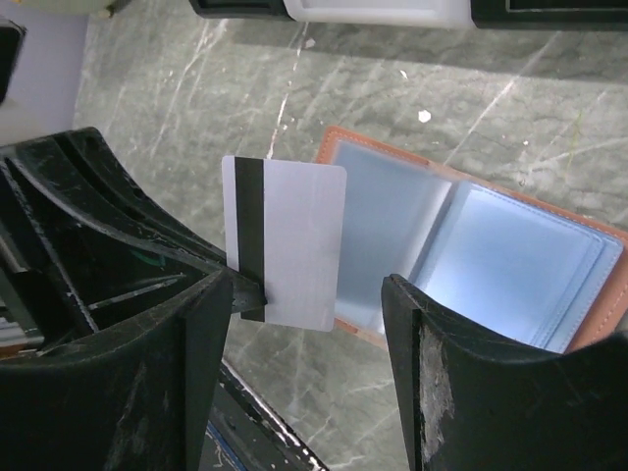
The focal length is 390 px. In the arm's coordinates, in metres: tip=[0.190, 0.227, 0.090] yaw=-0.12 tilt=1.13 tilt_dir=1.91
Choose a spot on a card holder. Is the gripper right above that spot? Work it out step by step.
Card holder: at (590, 289)
Where the gripper would land: (418, 270)
Offset right in the picture ≈ 0.079 m
Offset up in the picture ≈ -0.005 m
Picture right, in the arm's axes = (cos(yaw), sin(yaw)) = (cos(-0.12), sin(-0.12)) = (0.993, -0.120)
Picture up, in the arm's axes = (-sin(yaw), cos(yaw)) = (0.120, 0.993)
Move = offset right × picture right + offset up × picture up = 0.079 × (0.993, -0.120) + (-0.005) × (0.120, 0.993) = (0.078, -0.014) m
Goal = tip + move = (0.190, 0.227) + (0.078, -0.014) = (0.268, 0.213) m
Distance to move = √(0.078² + (-0.014)²) = 0.079 m
Lined up (within 0.02 m)? 0.079 ≥ 0.02, so no
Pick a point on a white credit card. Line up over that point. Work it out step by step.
White credit card: at (285, 206)
Where the gripper would land: (418, 270)
Offset right in the picture ≈ -0.020 m
Offset up in the picture ≈ 0.029 m
Picture right, in the arm's axes = (cos(yaw), sin(yaw)) = (cos(-0.12), sin(-0.12)) = (0.993, -0.120)
Picture up, in the arm's axes = (-sin(yaw), cos(yaw)) = (0.120, 0.993)
Move = offset right × picture right + offset up × picture up = -0.020 × (0.993, -0.120) + 0.029 × (0.120, 0.993) = (-0.016, 0.031) m
Goal = tip + move = (0.190, 0.227) + (-0.016, 0.031) = (0.174, 0.258) m
Distance to move = √((-0.016)² + 0.031²) = 0.035 m
Already lined up (within 0.02 m)? 0.035 ≥ 0.02, so no
